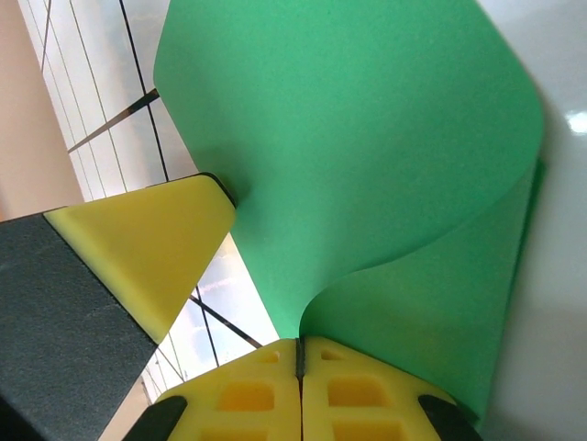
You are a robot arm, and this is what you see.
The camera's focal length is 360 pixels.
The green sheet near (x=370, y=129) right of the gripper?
Yep

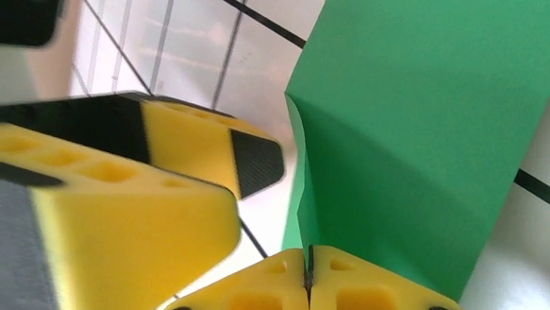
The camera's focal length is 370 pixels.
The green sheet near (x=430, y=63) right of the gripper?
Yep

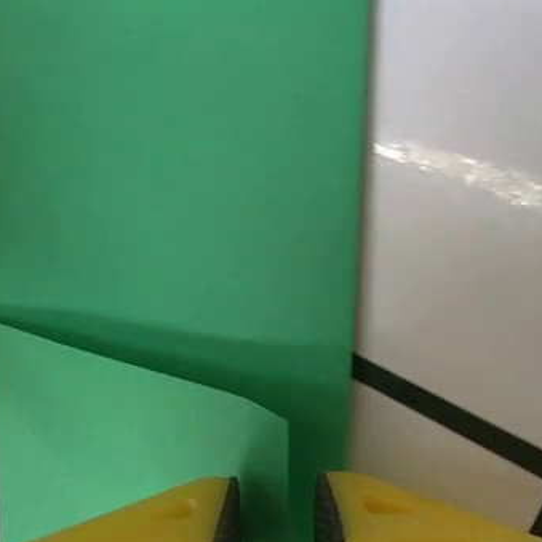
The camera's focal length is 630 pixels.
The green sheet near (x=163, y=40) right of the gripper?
Nope

